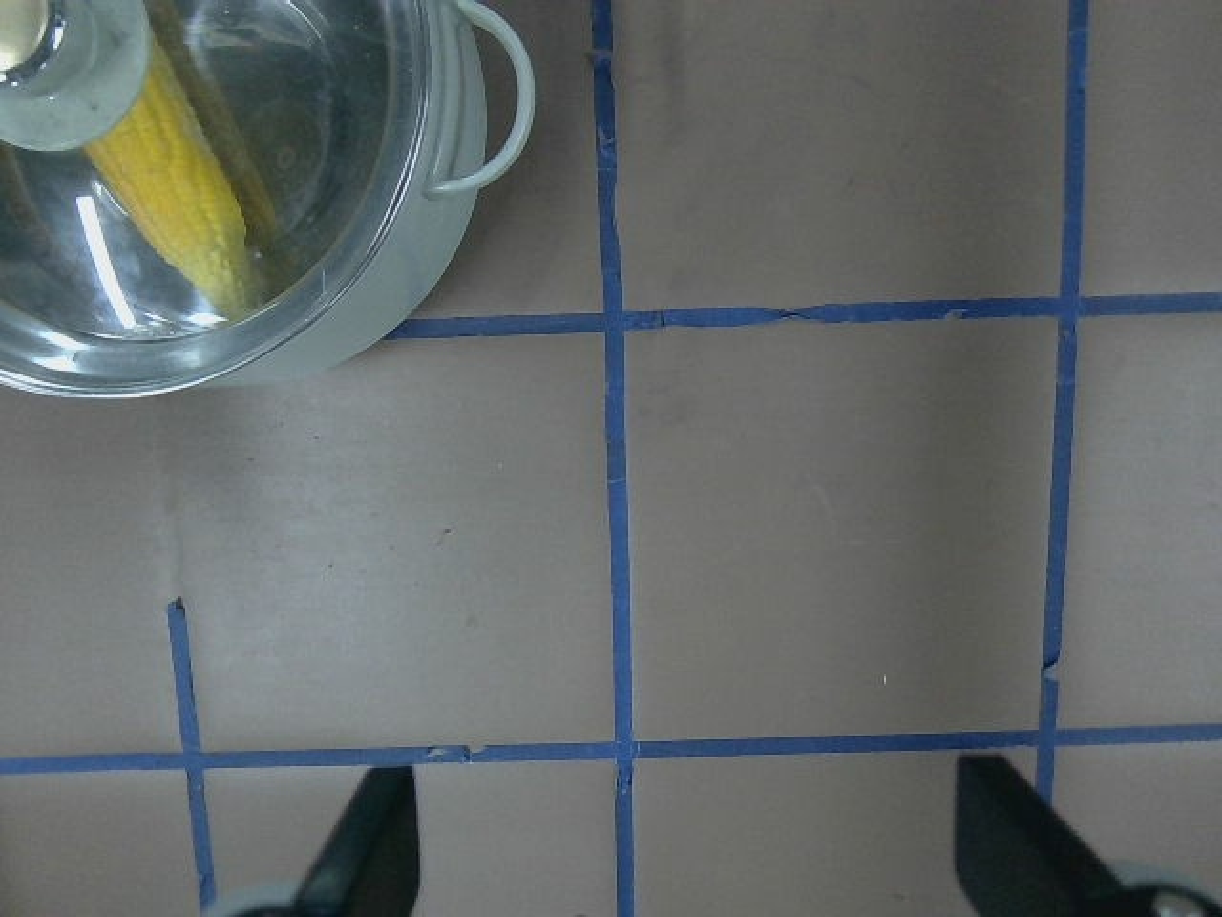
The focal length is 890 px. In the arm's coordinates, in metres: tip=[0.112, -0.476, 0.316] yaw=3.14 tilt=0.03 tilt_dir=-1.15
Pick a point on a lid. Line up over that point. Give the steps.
Lid: pixel (188, 220)
Going straight down, the gripper lands at: (645, 513)
Error right in the image ≈ -0.191 m
Error up in the image ≈ 0.144 m
Image right, in the arm's axes = (cos(yaw), sin(yaw)) = (cos(3.14), sin(3.14)) = (-1.000, 0.002)
Image up, in the arm's axes = (-sin(yaw), cos(yaw)) = (-0.002, -1.000)
Move = error right * image right + error up * image up = -0.191 * (-1.000, 0.002) + 0.144 * (-0.002, -1.000) = (0.191, -0.144) m
Goal = tip + move = (0.112, -0.476) + (0.191, -0.144) = (0.303, -0.620) m
Length of the move = sqrt(0.191^2 + (-0.144)^2) = 0.239 m
Lined up already (within 0.02 m)? 0.239 >= 0.02, so no
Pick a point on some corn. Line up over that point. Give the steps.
Corn: pixel (159, 163)
Going straight down, the gripper lands at: (645, 513)
Error right in the image ≈ -0.198 m
Error up in the image ≈ 0.167 m
Image right, in the arm's axes = (cos(yaw), sin(yaw)) = (cos(3.14), sin(3.14)) = (-1.000, 0.002)
Image up, in the arm's axes = (-sin(yaw), cos(yaw)) = (-0.002, -1.000)
Move = error right * image right + error up * image up = -0.198 * (-1.000, 0.002) + 0.167 * (-0.002, -1.000) = (0.198, -0.167) m
Goal = tip + move = (0.112, -0.476) + (0.198, -0.167) = (0.310, -0.643) m
Length of the move = sqrt(0.198^2 + (-0.167)^2) = 0.259 m
Lined up already (within 0.02 m)? 0.259 >= 0.02, so no
